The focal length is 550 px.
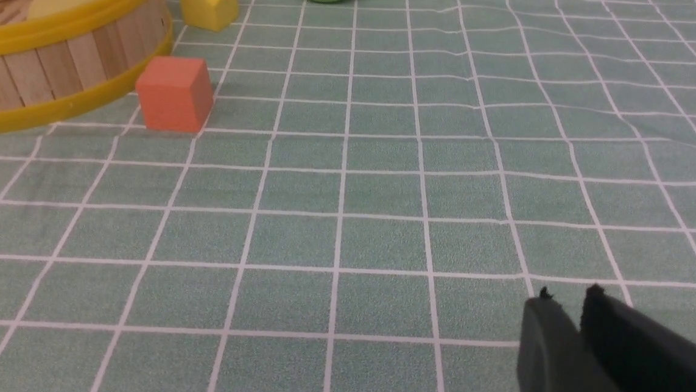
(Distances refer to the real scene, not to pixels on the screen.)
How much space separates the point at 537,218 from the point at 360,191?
0.343ft

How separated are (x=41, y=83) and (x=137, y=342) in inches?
8.09

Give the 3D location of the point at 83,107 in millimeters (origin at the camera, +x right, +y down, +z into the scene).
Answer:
(-187, -63, 390)

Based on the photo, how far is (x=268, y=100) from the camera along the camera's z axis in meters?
0.415

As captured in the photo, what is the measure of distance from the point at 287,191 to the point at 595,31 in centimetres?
34.2

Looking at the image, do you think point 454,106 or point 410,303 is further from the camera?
point 454,106

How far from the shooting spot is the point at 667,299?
277 mm

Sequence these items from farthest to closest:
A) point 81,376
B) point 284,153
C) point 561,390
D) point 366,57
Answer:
point 366,57 > point 284,153 > point 81,376 > point 561,390

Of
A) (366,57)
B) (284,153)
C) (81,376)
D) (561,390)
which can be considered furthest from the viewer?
(366,57)

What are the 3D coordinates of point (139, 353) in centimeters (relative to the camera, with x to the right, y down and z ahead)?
(-9.5, 7.2, 25.2)

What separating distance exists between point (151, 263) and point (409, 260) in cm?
13.8

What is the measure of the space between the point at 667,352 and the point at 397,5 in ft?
1.664

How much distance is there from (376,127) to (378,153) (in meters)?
0.031

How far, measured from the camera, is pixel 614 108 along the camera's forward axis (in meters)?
0.411

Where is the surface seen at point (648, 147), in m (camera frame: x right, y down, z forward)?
(0.200, -0.032, 0.372)

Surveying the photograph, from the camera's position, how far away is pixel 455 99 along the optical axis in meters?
0.420

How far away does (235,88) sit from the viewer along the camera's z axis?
428 millimetres

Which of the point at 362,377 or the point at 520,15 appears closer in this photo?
the point at 362,377

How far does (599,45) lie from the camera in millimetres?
485

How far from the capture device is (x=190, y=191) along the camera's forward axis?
1.101ft

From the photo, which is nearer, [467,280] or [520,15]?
[467,280]

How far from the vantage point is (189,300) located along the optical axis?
0.902ft

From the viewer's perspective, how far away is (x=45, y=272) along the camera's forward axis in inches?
11.28
